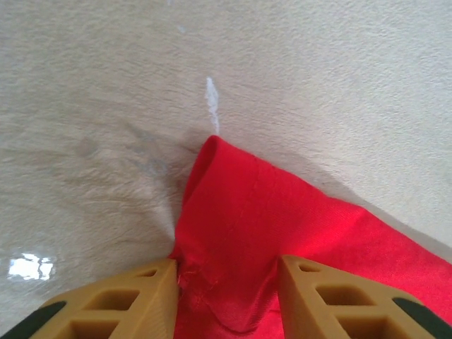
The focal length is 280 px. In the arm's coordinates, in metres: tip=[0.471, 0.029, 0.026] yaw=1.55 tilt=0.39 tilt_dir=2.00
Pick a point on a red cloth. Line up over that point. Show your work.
Red cloth: pixel (250, 213)
Where the gripper would land: (225, 268)
Offset right in the image ~ 0.008 m
Offset up in the image ~ 0.019 m
Image right, in the arm's axes = (cos(yaw), sin(yaw)) = (cos(1.55), sin(1.55)) = (0.021, 1.000)
Image up, in the arm's axes = (-sin(yaw), cos(yaw)) = (-1.000, 0.021)
Move = offset right * image right + offset up * image up = 0.008 * (0.021, 1.000) + 0.019 * (-1.000, 0.021) = (-0.019, 0.008) m
Target = tip + move = (0.471, 0.029) + (-0.019, 0.008) = (0.452, 0.037) m
Length of the move = sqrt((-0.019)**2 + 0.008**2) = 0.021 m
Lined up already (within 0.02 m)? 0.021 >= 0.02, so no
